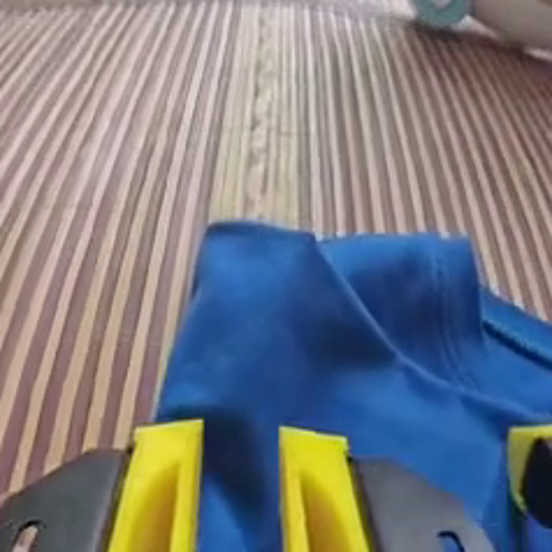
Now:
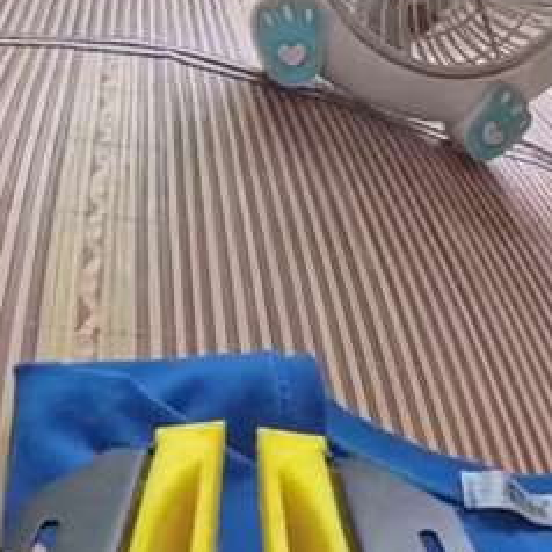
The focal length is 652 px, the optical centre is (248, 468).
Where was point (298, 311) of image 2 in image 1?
[456, 218]
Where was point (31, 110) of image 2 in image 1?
[195, 52]
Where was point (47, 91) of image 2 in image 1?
[209, 37]
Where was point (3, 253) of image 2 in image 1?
[175, 161]
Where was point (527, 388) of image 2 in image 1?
out of view
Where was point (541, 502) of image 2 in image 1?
out of view
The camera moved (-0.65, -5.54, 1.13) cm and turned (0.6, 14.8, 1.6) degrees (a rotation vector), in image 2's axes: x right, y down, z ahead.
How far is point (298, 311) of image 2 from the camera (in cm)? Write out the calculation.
In image 1: (456, 218)
Lens distortion: too large to triangulate
Depth ≈ 34.9 cm
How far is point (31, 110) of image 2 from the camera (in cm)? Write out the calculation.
In image 1: (195, 52)
Lens distortion: too large to triangulate
Depth ≈ 38.6 cm
